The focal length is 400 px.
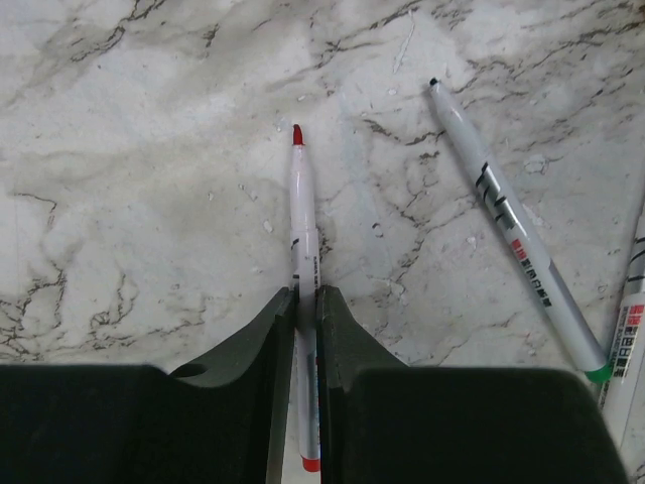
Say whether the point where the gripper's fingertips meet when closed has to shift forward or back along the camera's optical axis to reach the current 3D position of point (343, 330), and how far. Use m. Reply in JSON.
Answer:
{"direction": "back", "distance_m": 0.051}

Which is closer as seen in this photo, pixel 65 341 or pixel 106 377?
pixel 106 377

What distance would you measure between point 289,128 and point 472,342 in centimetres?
10.8

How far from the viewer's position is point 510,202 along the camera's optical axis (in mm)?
136

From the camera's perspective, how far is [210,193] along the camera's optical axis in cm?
14.4

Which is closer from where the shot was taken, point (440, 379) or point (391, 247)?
point (440, 379)

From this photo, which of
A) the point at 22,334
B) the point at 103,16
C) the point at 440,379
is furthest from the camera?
the point at 22,334

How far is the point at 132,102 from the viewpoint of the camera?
13.7 centimetres

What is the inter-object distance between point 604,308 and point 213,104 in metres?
0.166

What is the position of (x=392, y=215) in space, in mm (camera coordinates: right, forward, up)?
(24, 145, 12)

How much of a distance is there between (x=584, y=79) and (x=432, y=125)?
0.053 metres

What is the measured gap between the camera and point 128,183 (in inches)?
5.63

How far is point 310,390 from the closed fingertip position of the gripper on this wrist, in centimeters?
3.7

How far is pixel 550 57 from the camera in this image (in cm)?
13.2

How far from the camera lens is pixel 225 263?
15.0cm

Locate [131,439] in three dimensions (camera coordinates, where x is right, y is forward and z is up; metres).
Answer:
(-0.016, 0.032, -0.015)

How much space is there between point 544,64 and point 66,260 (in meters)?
0.187

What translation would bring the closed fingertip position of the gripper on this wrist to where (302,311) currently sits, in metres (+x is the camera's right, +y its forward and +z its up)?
(-0.001, -0.003, -0.005)

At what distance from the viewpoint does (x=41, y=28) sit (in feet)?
0.431

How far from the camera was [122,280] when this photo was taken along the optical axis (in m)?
0.152

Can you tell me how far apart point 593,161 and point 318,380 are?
4.83 inches

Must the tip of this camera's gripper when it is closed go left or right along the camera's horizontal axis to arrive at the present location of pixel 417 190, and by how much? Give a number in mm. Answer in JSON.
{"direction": "right", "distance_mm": 40}

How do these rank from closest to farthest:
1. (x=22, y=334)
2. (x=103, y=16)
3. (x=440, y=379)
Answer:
1. (x=440, y=379)
2. (x=103, y=16)
3. (x=22, y=334)

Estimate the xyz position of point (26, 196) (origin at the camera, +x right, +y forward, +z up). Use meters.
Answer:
(-0.111, 0.144, 0.019)

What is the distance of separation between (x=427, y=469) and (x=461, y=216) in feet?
0.415

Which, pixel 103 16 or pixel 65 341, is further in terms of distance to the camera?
pixel 65 341

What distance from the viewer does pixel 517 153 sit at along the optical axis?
0.140 m
